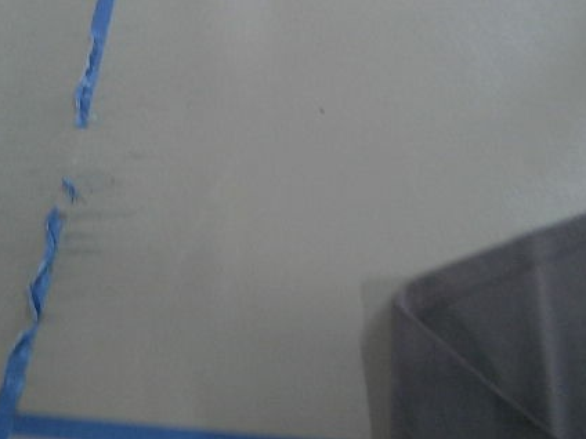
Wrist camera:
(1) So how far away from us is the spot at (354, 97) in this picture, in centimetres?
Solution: 34.8
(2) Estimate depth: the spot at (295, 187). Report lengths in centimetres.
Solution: 32.8
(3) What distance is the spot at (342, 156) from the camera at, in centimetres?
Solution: 33.5
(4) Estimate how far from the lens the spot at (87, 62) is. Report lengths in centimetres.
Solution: 35.1
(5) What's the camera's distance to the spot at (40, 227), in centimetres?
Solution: 31.8
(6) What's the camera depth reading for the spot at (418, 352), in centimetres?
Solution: 30.0
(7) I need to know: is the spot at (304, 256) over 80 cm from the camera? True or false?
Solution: false
